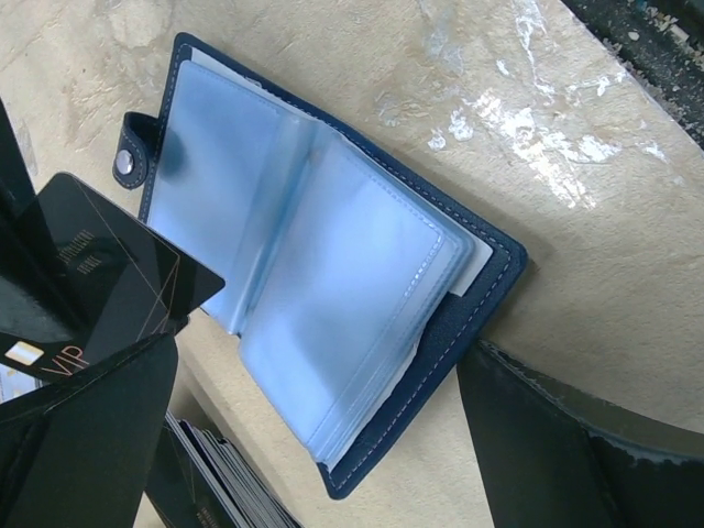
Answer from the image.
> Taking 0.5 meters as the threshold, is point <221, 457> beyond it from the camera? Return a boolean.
false
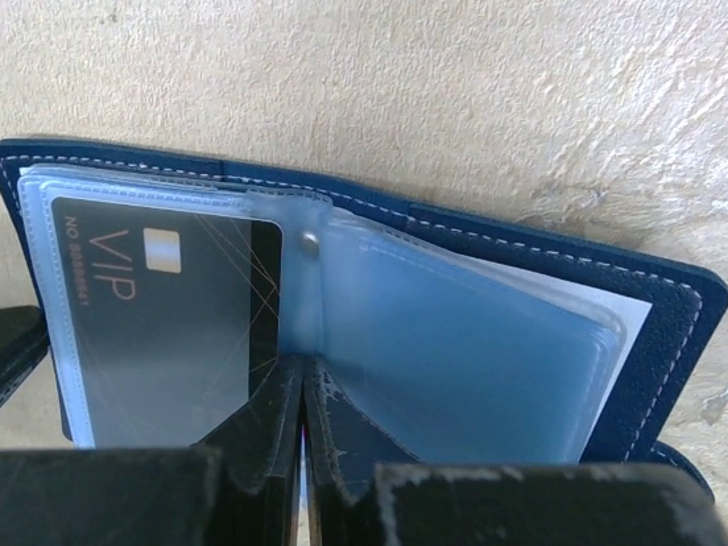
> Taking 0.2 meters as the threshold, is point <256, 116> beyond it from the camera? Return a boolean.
false
